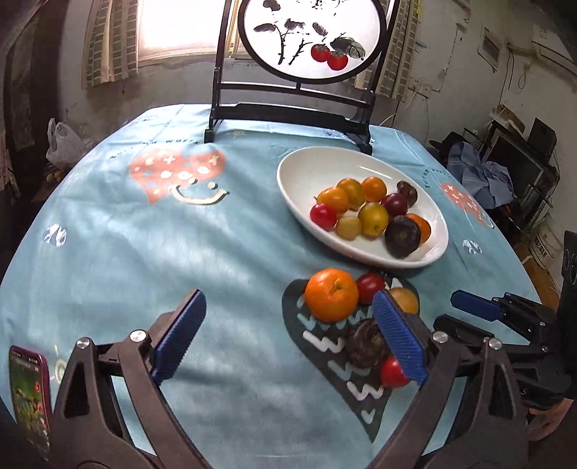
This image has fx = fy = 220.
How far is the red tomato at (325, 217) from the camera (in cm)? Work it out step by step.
Real span ≈ 3.1 cm
Edge pixels: (312, 207), (335, 224)
Apparent span = √((335 − 312)² + (224 − 207)²) = 29 px
Depth = focal length × real span / apparent span = 220 × 3.1 / 29 = 23.5 cm
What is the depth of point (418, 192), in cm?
33.1
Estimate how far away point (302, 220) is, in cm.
21.8
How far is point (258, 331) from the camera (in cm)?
16.5
